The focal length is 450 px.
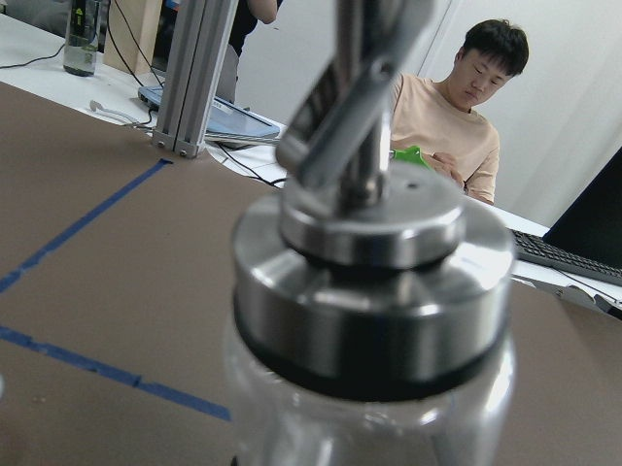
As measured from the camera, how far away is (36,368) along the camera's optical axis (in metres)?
0.295

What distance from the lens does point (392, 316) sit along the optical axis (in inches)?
7.59

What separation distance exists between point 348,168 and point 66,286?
0.280 metres

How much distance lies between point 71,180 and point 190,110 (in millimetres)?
183

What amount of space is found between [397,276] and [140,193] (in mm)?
404

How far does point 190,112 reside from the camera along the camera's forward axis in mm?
608

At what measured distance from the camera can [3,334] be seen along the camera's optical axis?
308mm

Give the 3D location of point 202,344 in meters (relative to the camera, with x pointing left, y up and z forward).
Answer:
(0.089, -0.091, 0.364)

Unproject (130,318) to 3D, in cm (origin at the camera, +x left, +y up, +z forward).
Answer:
(14.5, -7.0, 36.0)

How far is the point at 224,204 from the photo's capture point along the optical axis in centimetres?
57.4

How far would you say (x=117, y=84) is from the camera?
3.668 ft

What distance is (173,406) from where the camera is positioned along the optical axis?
1.009 ft

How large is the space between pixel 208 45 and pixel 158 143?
15.5 centimetres

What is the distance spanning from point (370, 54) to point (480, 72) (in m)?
1.352

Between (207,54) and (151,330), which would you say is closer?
(151,330)

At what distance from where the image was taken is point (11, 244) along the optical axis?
0.383m

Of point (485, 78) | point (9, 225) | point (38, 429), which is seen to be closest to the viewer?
point (38, 429)

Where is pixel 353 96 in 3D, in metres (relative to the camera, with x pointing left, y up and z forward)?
(-0.015, 0.050, 0.168)

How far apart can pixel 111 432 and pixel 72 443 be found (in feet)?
0.071

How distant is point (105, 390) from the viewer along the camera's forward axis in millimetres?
300

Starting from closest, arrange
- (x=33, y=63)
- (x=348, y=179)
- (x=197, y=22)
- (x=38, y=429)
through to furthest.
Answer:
(x=348, y=179)
(x=38, y=429)
(x=197, y=22)
(x=33, y=63)

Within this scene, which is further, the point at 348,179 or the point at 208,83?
the point at 208,83

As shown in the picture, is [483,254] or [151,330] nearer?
[483,254]
